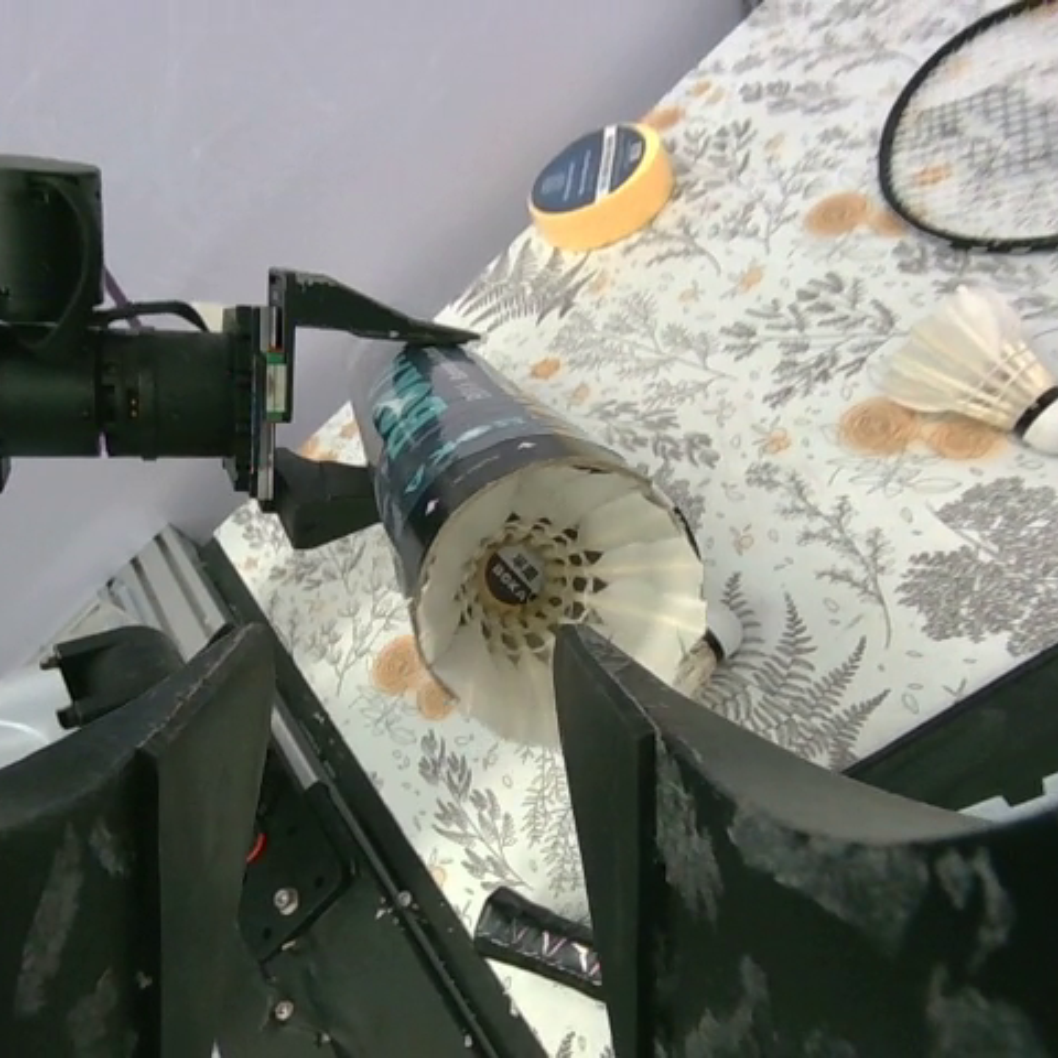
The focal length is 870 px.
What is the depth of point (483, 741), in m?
0.476
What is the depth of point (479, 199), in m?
0.760
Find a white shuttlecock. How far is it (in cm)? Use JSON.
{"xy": [968, 362], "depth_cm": 39.9}
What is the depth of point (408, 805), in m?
0.478
